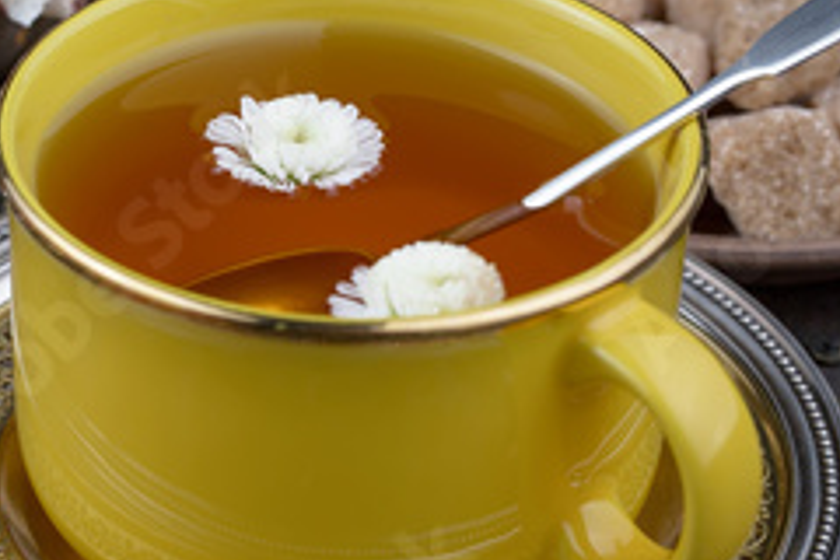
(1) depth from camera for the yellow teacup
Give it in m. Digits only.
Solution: 0.352
